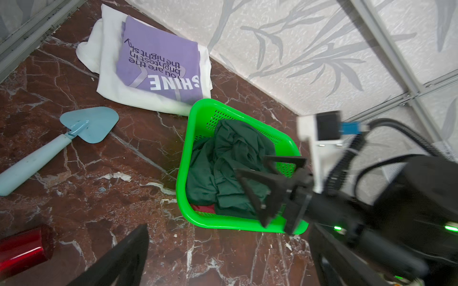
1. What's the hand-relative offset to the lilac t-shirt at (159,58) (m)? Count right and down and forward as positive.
(-0.17, -0.08, 0.40)
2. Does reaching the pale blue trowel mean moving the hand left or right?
left
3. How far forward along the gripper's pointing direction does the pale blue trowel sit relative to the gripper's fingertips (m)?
0.22
